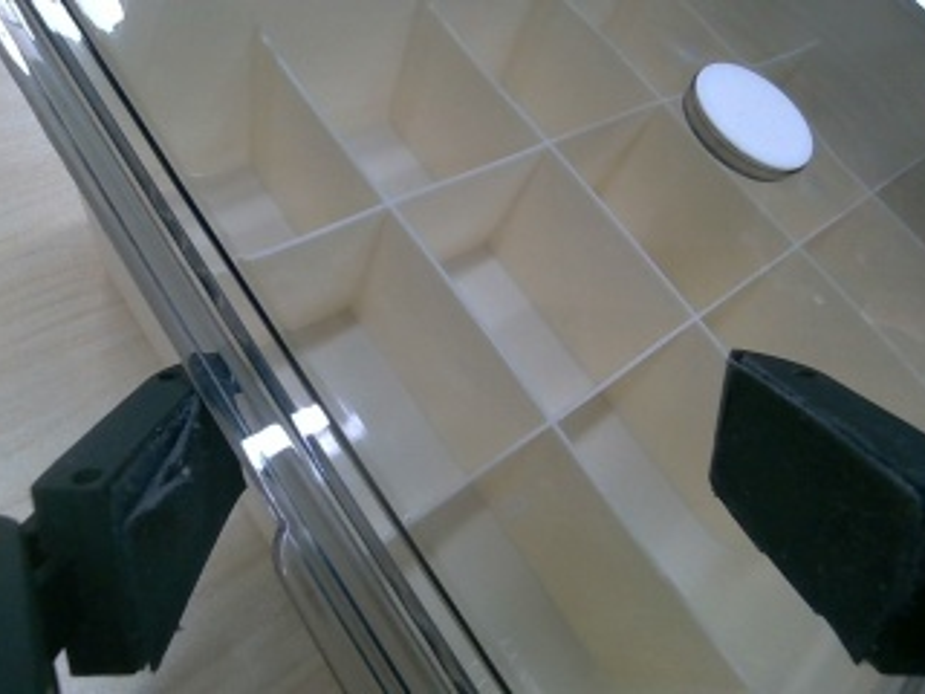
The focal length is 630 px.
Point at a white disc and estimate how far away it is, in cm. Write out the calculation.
Pixel: (747, 120)
Endpoints: (696, 72), (796, 172)
Size in pixels = sqrt((796 - 696)^2 + (172 - 72)^2) = 141 px
Real size ≈ 3.6 cm
Distance = focal length * real size / size in pixels = 630 * 3.6 / 141 = 16.1 cm
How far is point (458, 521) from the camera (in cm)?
16.8
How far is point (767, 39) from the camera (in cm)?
27.0
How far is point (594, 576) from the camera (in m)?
0.15
